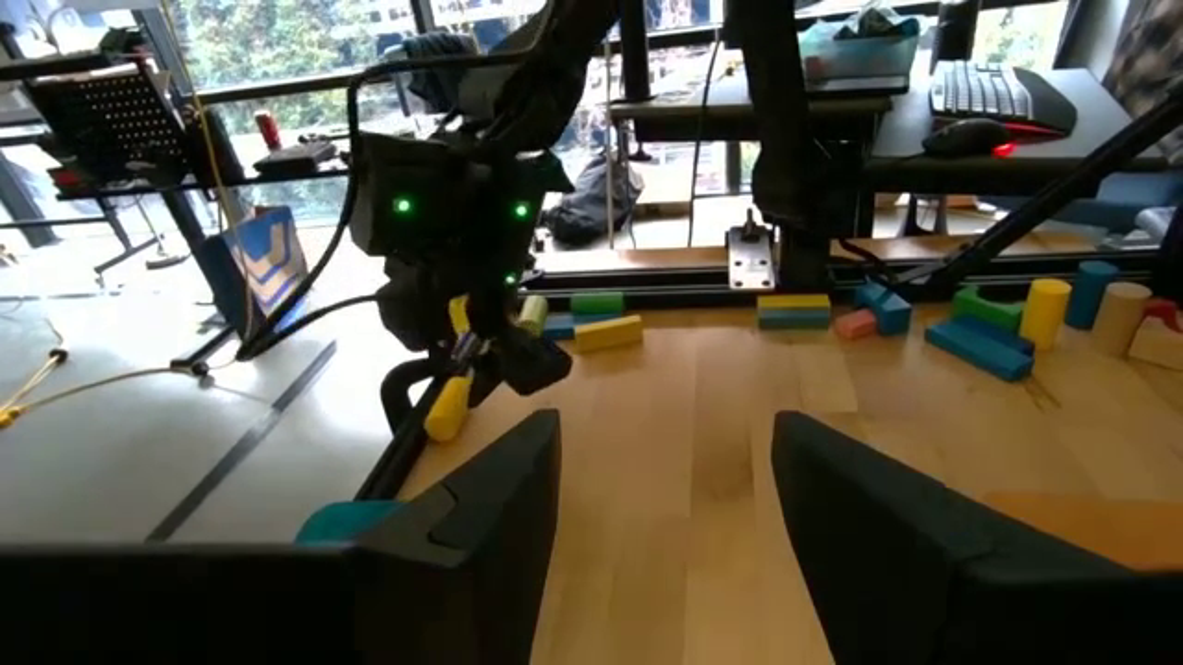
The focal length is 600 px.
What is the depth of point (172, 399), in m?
2.355
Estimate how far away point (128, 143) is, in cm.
198.4
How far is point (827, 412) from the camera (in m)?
0.518
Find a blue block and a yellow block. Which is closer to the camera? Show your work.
Blue block: pixel (991, 357), depth ≈ 53.4 cm
Yellow block: pixel (610, 333), depth ≈ 64.1 cm
Depths: 53.4 < 64.1
Closer to the camera: blue block
